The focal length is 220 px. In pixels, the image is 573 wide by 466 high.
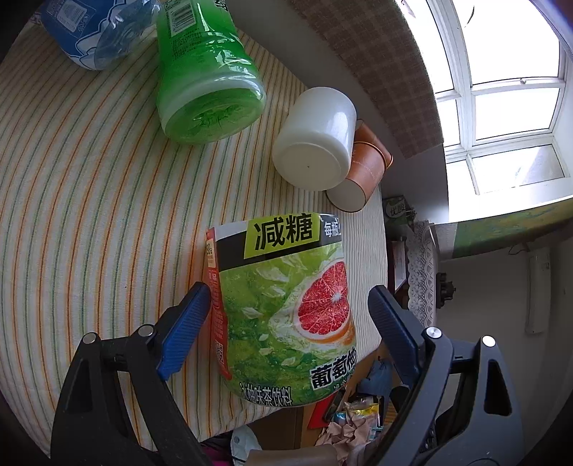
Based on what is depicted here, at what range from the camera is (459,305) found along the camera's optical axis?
180.7 cm

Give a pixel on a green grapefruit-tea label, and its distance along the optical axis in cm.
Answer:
[286,308], 9.1 cm

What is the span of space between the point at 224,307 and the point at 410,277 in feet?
3.92

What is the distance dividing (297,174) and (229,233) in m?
0.11

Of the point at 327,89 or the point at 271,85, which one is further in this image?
the point at 271,85

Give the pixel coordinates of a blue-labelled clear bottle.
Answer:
(96, 32)

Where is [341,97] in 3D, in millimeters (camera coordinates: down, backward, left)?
(-132, -194, -56)

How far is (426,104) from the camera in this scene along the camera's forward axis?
0.33 meters

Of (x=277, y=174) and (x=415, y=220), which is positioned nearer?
(x=277, y=174)

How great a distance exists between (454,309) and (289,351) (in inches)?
107.14

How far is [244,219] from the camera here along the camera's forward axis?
16.7 centimetres

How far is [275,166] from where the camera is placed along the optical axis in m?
0.20

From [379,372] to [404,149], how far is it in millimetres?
1051

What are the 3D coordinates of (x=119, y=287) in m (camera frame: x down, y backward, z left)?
(0.032, -0.089, 0.089)

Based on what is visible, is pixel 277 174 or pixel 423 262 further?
pixel 423 262

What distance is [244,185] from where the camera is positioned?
6.75 inches

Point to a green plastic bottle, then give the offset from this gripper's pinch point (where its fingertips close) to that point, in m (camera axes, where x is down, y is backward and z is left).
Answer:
[203,82], offset (-0.103, 0.047, 0.039)

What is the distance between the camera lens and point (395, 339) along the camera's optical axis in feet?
0.24

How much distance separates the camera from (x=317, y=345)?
0.09 m

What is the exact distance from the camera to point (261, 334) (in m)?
0.09
